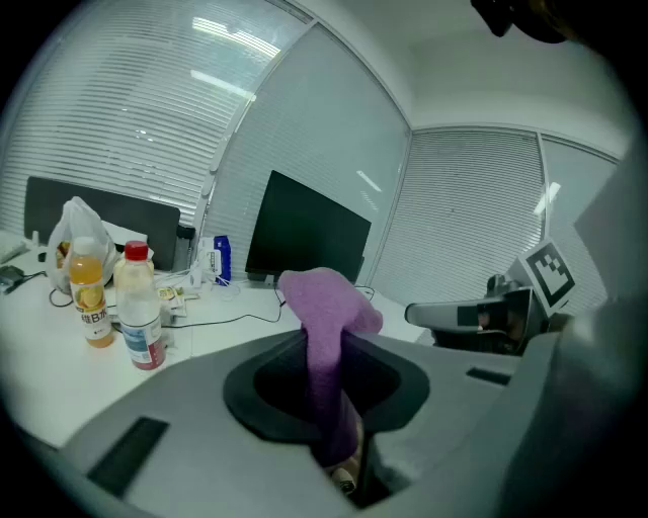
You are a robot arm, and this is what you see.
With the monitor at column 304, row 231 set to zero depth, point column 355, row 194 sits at 35.4 centimetres.
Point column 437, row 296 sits 96.6 centimetres from the camera.
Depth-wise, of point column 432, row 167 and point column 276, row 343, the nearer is point column 276, row 343.
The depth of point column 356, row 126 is 78.7 centimetres.
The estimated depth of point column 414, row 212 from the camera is 116.1 centimetres.
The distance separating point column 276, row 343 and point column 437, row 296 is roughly 126.5 centimetres.
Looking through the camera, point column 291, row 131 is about 57.2 centimetres away.
